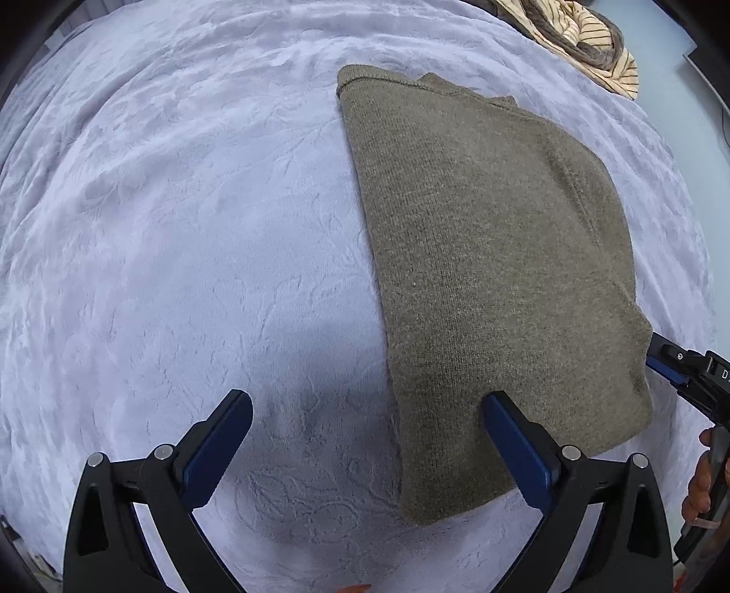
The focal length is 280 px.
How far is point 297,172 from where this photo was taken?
181 mm

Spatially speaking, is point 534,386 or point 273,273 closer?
point 534,386

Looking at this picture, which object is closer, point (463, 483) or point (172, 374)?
point (463, 483)

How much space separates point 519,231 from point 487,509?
185 millimetres

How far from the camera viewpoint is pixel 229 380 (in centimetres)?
15.3

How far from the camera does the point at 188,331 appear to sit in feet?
0.506

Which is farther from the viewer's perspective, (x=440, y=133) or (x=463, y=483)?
(x=440, y=133)

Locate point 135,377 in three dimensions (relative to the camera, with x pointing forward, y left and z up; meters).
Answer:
(0.145, 0.162, -0.047)

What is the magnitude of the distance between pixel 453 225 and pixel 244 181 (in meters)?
0.148

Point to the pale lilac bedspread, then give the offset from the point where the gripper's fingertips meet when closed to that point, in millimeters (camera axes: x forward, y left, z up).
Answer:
[182,227], offset (38, 134, 95)

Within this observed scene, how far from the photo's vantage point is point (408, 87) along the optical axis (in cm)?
17.0

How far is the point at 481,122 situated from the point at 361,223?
0.132 metres

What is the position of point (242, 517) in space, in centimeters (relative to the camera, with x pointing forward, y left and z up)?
(13.6, 8.2, -13.6)

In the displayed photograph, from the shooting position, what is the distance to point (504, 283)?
0.137 metres

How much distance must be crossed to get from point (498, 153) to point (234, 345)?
21.9 centimetres

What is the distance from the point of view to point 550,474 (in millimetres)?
57

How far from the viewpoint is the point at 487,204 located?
14.5cm

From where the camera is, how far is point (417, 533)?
14.3 cm
